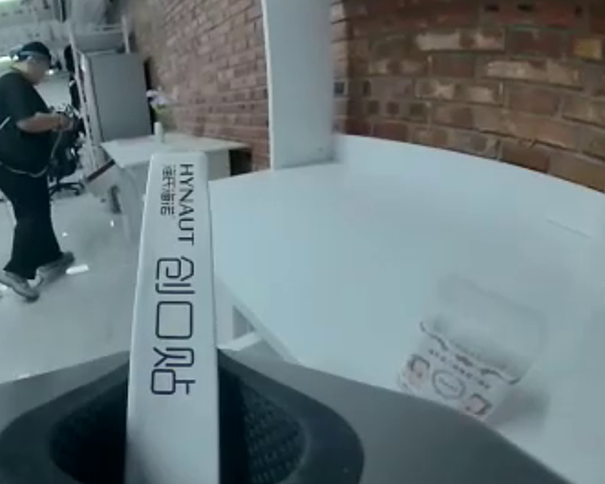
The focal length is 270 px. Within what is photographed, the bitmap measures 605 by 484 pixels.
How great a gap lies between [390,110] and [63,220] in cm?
269.7

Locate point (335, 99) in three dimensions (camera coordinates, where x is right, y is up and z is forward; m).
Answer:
(0.129, 0.453, 0.875)

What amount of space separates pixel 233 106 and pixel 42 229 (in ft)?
4.309

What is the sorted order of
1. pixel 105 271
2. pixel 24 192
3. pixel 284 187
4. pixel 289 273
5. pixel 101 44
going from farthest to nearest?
pixel 101 44 > pixel 105 271 > pixel 24 192 > pixel 284 187 > pixel 289 273

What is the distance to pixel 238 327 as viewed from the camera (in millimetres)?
313

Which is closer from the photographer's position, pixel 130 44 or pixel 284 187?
pixel 284 187

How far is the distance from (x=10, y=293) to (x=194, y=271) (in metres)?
1.877

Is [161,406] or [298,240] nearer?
[161,406]

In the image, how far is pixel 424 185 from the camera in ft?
2.092

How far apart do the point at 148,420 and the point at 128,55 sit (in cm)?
271.5

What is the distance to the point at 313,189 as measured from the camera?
1.982ft

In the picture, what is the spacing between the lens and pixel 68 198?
7.927 ft

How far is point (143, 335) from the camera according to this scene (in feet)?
0.243

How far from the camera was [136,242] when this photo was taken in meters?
1.726

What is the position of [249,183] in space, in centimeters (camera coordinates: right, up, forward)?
(-11.7, 13.4, 62.7)

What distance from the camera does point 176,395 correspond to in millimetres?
71

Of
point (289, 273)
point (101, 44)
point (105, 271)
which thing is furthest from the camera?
point (101, 44)

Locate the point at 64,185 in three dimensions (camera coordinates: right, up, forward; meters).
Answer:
(-2.805, 0.665, 2.459)

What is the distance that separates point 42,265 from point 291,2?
1839 mm

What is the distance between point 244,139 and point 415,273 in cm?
116.1

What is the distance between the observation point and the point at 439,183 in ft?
2.109

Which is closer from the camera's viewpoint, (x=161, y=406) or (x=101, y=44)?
(x=161, y=406)

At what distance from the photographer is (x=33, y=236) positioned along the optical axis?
1.070 m
